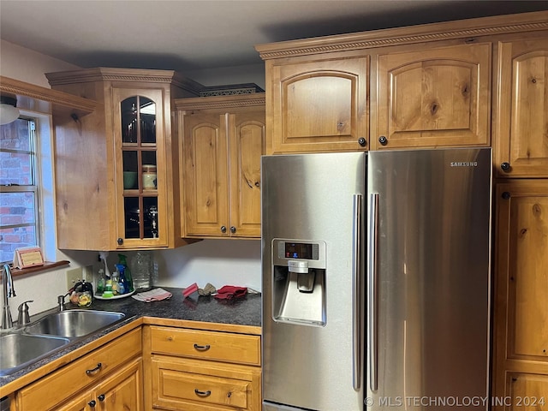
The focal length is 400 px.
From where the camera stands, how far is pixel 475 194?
1.50 meters

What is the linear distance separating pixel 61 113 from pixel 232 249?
4.31 ft

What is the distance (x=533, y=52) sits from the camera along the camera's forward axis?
5.27 ft

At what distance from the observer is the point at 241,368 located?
2021 mm

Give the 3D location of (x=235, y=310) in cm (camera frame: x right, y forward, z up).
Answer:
(-21, 225, -59)

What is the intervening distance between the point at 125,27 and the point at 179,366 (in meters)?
1.73

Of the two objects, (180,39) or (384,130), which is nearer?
(384,130)

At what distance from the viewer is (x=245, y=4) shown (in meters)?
1.71

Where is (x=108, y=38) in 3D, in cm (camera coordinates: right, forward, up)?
(-86, 209, 87)

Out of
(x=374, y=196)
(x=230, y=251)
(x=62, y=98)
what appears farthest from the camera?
(x=230, y=251)

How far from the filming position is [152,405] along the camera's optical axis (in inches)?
85.1

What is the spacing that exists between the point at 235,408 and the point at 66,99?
180cm

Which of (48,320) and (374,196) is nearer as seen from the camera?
(374,196)

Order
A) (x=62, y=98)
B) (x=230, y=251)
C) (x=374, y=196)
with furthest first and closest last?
(x=230, y=251) → (x=62, y=98) → (x=374, y=196)

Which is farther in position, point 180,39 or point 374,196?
point 180,39

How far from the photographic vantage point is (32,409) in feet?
5.01

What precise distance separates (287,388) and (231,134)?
138cm

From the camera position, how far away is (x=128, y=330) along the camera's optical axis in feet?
6.70

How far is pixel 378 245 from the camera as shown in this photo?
1.59 meters

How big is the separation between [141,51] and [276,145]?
3.49ft

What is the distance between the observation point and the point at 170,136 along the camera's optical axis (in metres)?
2.38

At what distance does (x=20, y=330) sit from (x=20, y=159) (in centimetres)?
95

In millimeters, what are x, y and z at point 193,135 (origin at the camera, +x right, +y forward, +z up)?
(-486, 2416, 419)
